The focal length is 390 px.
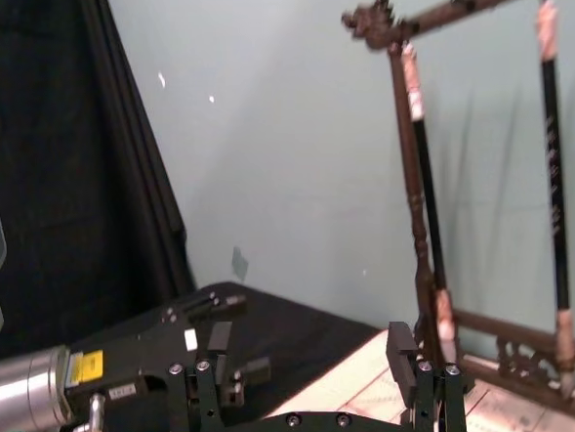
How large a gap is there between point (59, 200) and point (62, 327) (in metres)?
0.272

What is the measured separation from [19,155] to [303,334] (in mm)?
673

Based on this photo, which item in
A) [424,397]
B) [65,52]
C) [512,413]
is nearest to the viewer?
[424,397]

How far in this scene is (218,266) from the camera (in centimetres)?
88.2

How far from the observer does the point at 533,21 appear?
1.001ft

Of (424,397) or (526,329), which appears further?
(526,329)

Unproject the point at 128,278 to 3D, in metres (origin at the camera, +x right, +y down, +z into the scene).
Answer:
(-0.378, 0.147, 0.917)

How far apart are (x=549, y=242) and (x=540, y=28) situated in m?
0.206

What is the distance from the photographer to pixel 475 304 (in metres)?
0.416

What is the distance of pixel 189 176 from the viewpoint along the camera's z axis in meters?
0.867

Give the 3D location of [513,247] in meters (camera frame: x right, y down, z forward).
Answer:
(0.220, 0.031, 0.368)

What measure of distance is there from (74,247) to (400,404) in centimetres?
74.7

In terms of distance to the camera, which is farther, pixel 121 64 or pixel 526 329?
pixel 121 64

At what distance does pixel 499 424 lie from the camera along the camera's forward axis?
32.6 cm

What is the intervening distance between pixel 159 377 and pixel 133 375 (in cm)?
1.9

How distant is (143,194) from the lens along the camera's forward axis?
0.877 meters

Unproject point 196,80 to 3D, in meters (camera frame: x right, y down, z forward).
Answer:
(-0.173, -0.258, 0.729)

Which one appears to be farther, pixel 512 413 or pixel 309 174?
pixel 309 174

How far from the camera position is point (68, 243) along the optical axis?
0.832 m

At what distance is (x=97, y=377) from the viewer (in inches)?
11.32

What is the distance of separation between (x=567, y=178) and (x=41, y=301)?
911 millimetres

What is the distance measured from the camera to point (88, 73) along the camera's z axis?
855 millimetres

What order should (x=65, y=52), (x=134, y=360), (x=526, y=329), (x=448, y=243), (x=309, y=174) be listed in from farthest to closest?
(x=65, y=52) > (x=309, y=174) > (x=448, y=243) > (x=134, y=360) > (x=526, y=329)
